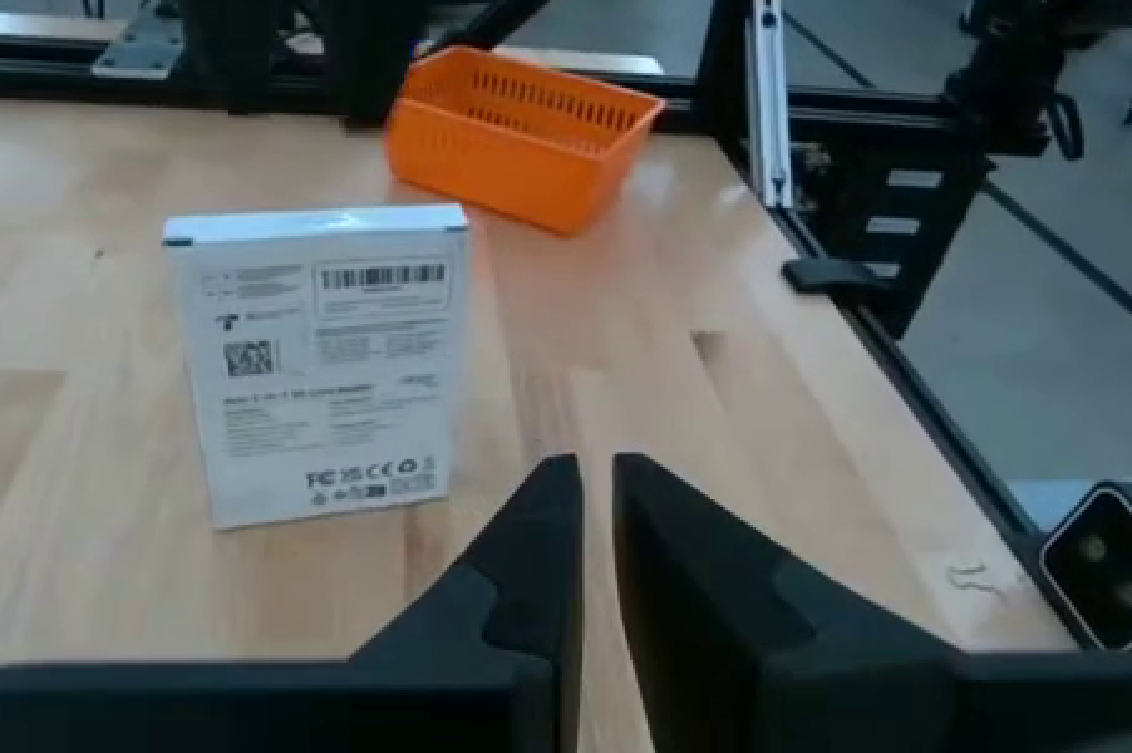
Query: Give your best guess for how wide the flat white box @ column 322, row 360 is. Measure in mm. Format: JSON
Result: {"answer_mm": 84}
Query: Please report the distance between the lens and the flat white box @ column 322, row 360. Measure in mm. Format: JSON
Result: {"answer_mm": 253}
